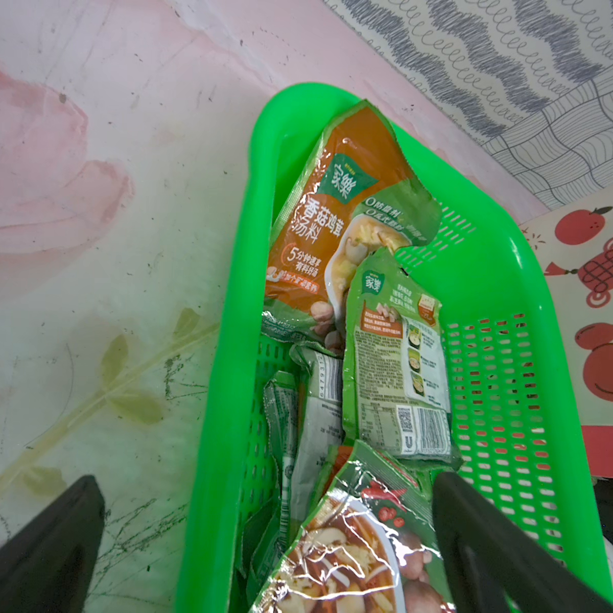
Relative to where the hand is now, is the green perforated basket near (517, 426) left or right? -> Right
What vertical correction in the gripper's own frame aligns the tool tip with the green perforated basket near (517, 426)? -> Down by 10.2cm
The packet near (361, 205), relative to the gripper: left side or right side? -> Right
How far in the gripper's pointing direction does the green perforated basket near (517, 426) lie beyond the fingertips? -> Approximately 12.0cm
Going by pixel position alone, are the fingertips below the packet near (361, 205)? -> Yes
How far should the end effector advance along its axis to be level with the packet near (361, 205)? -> Approximately 18.2cm
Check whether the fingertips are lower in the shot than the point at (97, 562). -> No
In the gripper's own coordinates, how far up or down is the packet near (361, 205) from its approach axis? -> Up by 3.3cm
